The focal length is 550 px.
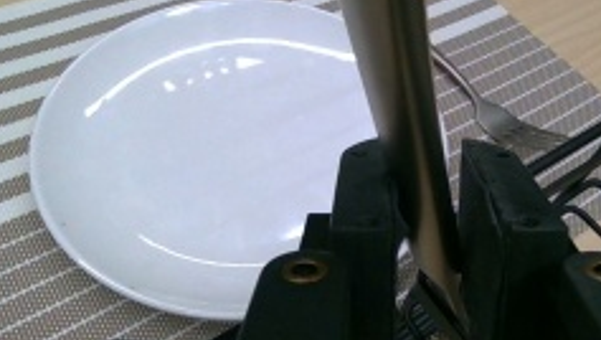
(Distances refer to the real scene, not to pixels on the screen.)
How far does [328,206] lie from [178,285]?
0.252 ft

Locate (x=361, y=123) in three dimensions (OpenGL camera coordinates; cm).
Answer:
(3.4, 2.6, -30.1)

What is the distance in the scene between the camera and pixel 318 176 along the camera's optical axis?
11.04 inches

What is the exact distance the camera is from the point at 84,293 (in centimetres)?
24.9

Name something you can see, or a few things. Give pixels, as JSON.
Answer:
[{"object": "flat metal utensil handle", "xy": [381, 46]}]

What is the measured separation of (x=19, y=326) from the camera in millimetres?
241

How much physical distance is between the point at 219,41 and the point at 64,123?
0.097 meters

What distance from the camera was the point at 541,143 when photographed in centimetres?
29.5

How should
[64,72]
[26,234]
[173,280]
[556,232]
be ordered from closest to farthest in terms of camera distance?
[556,232], [173,280], [26,234], [64,72]

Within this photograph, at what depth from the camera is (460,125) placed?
31.1 centimetres

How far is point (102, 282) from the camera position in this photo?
0.766 feet

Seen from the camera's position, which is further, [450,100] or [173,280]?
[450,100]

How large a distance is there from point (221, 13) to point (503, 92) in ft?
0.581

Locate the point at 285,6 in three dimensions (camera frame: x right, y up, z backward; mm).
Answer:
(-8, 99, -337)

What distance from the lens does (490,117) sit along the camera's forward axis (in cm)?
31.2

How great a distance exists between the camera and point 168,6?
361mm

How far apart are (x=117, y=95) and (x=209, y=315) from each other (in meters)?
0.140

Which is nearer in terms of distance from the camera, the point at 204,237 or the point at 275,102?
the point at 204,237
